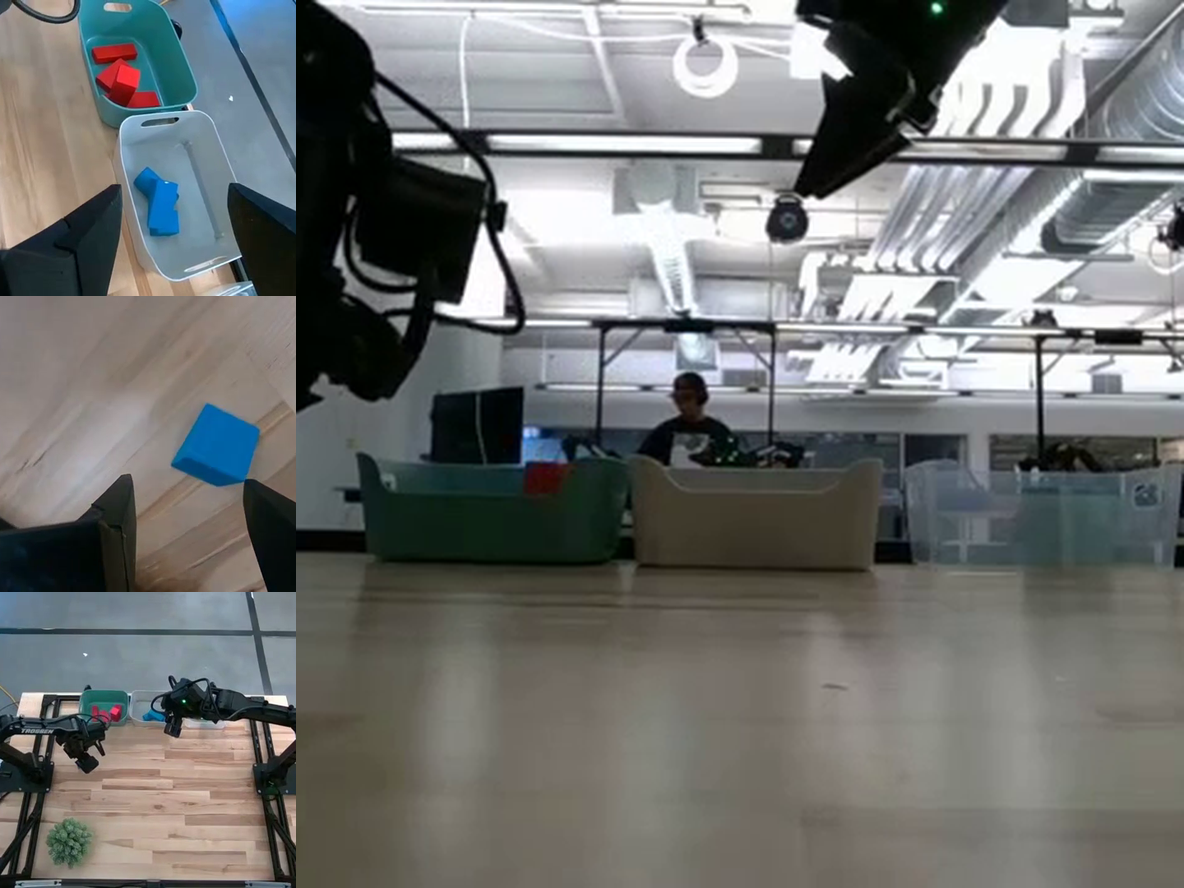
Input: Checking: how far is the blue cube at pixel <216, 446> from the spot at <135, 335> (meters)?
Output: ~0.058 meters
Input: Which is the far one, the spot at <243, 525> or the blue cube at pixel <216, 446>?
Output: the spot at <243, 525>
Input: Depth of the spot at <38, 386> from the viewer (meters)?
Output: ~0.130 meters
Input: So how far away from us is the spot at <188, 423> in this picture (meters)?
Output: ~0.127 meters
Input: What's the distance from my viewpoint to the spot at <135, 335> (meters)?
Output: ~0.112 meters
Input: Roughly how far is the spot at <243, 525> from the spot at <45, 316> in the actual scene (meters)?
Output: ~0.146 meters
